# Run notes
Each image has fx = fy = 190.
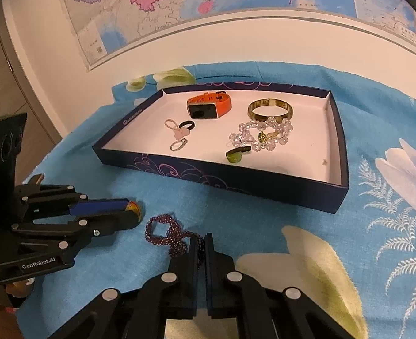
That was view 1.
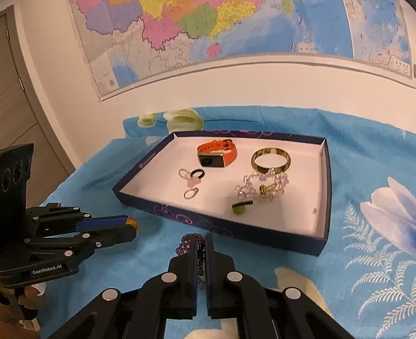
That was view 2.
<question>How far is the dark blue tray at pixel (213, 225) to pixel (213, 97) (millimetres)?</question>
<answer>approx. 321 mm</answer>
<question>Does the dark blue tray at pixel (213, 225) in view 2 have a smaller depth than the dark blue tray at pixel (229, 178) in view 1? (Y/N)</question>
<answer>N</answer>
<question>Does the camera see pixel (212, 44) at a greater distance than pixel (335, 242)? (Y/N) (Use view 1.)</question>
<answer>Y</answer>
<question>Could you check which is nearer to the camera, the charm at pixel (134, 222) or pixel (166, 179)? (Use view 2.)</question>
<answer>the charm at pixel (134, 222)</answer>
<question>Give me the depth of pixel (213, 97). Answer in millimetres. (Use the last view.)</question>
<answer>approx. 420 mm</answer>
